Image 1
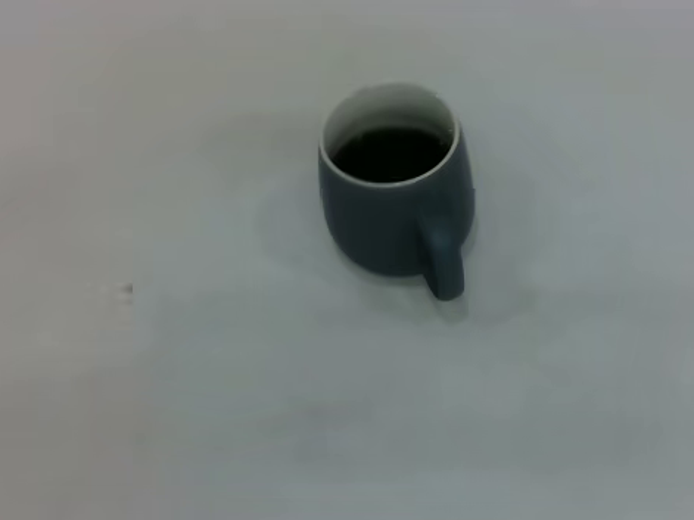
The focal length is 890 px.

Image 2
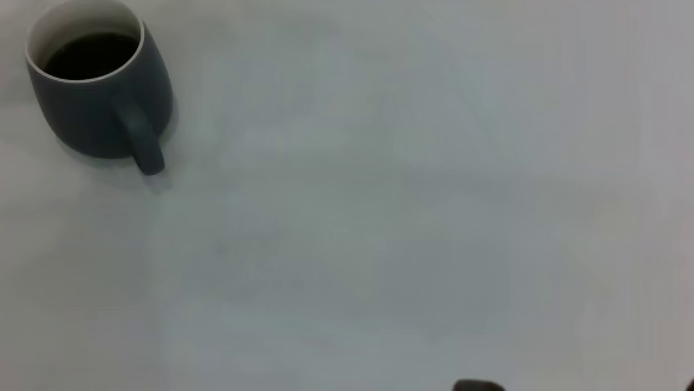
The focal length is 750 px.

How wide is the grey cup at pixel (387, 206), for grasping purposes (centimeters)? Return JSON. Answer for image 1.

{"result_cm": 9.3}

